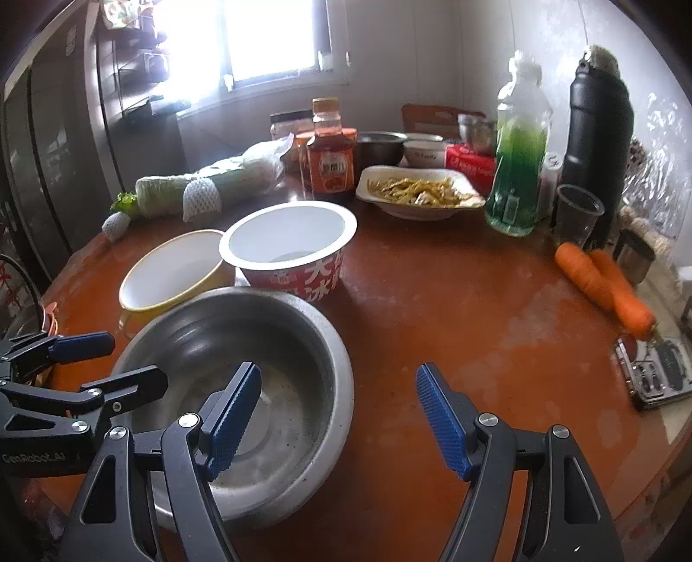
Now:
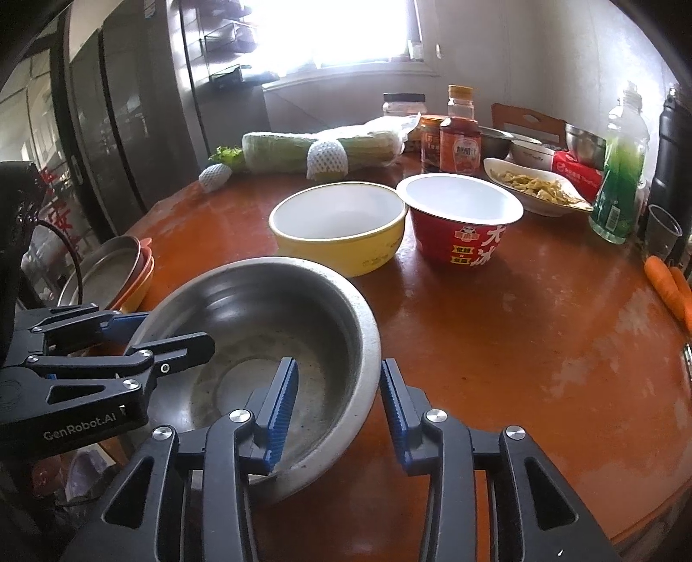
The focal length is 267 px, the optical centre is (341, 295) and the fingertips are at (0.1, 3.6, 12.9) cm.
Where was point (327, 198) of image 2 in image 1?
[177, 250]
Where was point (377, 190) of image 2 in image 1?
[214, 237]
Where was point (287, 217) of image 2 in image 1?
[141, 279]
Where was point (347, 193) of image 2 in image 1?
[191, 244]
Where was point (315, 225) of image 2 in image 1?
[161, 284]
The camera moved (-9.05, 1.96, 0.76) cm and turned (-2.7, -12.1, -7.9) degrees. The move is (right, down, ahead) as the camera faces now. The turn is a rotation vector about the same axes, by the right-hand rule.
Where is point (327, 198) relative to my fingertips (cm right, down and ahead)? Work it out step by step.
Same point in image 1: (177, 250)
Lens distortion: too large to triangulate
Depth ≈ 24.7 cm
Right of the camera ≈ -1.4 cm
Down from the camera ≈ -9.5 cm
Offset = (right, down, depth) - fingertips = (-1.4, -9.5, 24.7) - (0.1, 3.6, 12.9) = (-1.5, -13.1, 11.8) cm
Would the fingertips close on that exact spot? no
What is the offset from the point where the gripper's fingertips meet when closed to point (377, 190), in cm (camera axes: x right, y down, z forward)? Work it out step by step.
Same point in image 1: (214, 237)
Lens distortion: too large to triangulate
Depth ≈ 23.1 cm
Right of the camera ≈ 3.3 cm
Down from the camera ≈ -9.7 cm
Offset = (right, down, depth) - fingertips = (3.3, -9.7, 23.1) - (0.1, 3.6, 12.9) = (3.2, -13.3, 10.2) cm
Would the fingertips close on that exact spot? no
